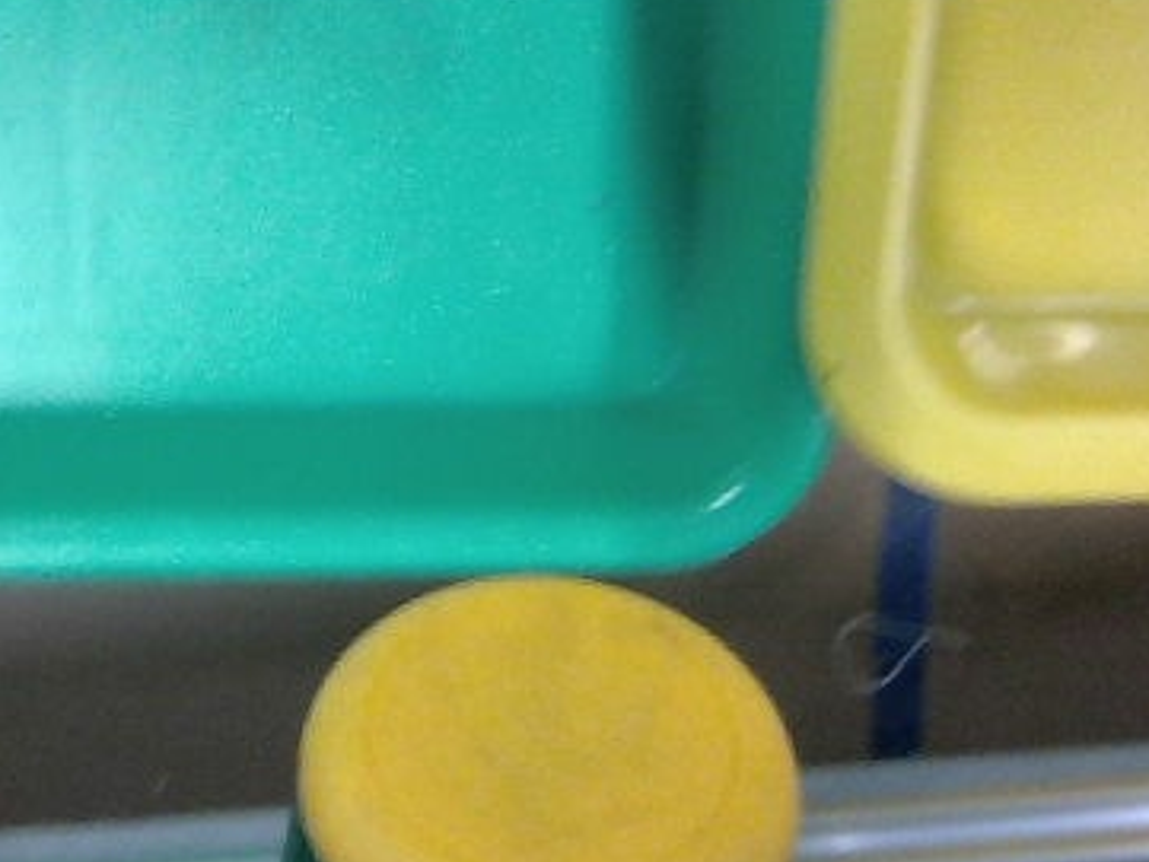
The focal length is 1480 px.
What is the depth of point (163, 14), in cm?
23.8
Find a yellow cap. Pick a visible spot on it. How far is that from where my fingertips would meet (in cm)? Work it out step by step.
Where the fingertips would meet: pixel (513, 841), depth ≈ 16.0 cm
Yellow cap: pixel (549, 787), depth ≈ 11.7 cm
Forward = object depth - fingertip depth = 11.7 - 16.0 = -4.3 cm
Right of the fingertips ≈ 0.0 cm
Down from the fingertips ≈ -2.0 cm
Total distance = sqrt(forward^2 + right^2 + down^2) = sqrt((-4.3)^2 + 0.0^2 + (-2.0)^2) = 4.7 cm
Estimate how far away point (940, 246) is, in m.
0.252
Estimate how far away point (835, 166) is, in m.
0.220
